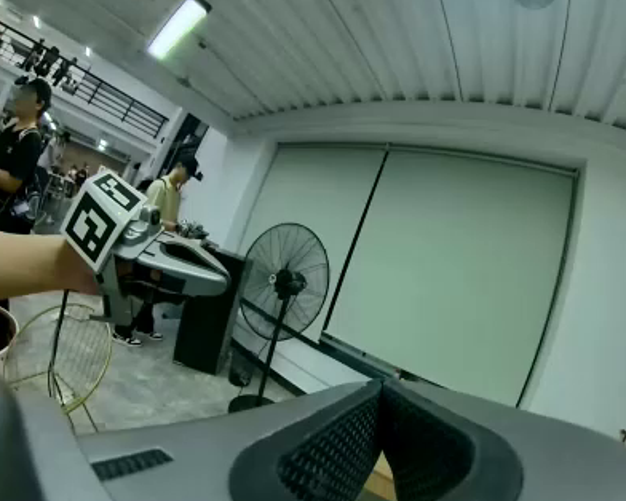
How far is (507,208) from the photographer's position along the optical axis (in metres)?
1.475

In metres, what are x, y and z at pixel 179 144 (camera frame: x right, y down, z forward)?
(-3.878, -2.963, 6.661)

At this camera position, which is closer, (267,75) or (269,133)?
(267,75)

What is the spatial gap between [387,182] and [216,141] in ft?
11.796

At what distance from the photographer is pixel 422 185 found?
197.4 cm

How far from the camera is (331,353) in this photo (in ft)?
7.315

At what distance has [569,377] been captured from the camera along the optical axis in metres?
0.814

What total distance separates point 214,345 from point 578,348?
2.765m

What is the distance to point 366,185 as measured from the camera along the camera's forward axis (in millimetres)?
2346

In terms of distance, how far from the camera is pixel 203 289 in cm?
27.4

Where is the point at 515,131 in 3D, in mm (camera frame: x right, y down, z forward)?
(1447, -961, 1324)

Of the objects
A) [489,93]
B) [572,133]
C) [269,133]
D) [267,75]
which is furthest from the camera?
[269,133]

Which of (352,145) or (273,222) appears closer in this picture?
(352,145)

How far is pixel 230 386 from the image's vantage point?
2.000 metres

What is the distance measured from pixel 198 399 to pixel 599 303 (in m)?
2.919

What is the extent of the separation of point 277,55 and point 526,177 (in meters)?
2.538

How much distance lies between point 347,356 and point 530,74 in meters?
2.730

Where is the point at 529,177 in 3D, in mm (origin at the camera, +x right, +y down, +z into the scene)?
(1666, -636, 1399)

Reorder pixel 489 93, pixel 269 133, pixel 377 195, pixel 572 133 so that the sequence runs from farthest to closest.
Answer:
pixel 269 133
pixel 377 195
pixel 489 93
pixel 572 133

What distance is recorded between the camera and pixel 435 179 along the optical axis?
190.9cm

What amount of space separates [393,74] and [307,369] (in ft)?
8.841

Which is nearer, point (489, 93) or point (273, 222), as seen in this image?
point (489, 93)

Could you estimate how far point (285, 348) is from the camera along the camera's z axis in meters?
2.338
